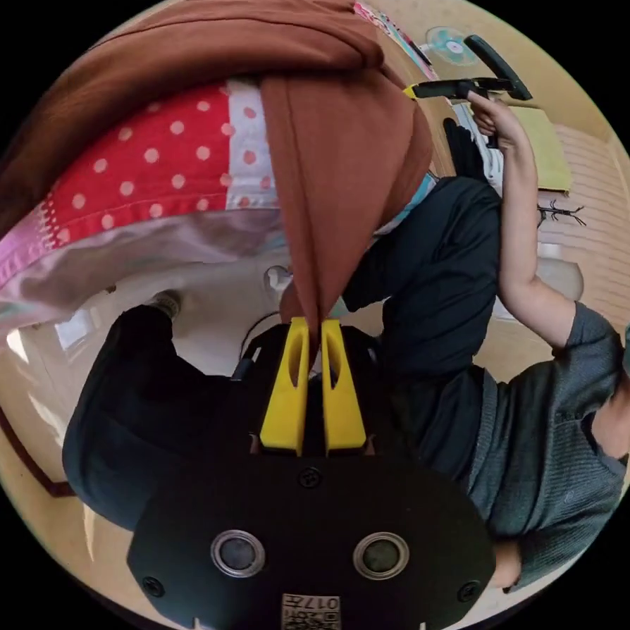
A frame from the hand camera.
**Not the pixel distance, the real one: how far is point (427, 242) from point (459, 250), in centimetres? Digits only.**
6.9

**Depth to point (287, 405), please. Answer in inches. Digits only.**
2.8

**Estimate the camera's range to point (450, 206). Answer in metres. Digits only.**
0.311

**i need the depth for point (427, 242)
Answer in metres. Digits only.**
0.354

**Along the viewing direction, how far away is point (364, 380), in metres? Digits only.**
0.081

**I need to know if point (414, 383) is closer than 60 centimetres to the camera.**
yes

